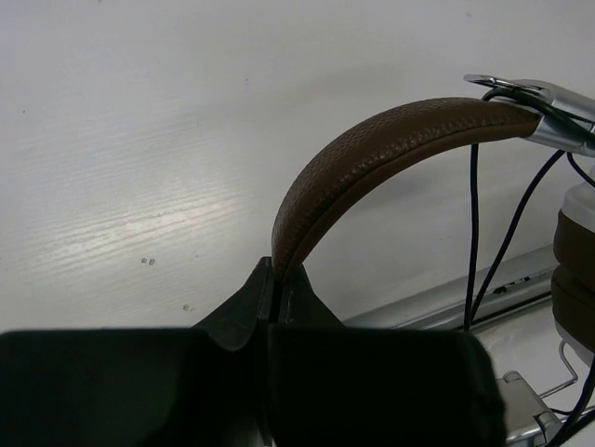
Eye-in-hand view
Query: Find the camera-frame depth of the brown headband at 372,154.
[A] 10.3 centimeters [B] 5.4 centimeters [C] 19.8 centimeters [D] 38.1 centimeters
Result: [A]
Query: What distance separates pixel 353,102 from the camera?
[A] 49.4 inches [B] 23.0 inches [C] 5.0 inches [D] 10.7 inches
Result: [D]
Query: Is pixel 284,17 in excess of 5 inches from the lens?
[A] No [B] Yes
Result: [B]
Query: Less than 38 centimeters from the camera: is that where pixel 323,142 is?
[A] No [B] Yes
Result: [B]
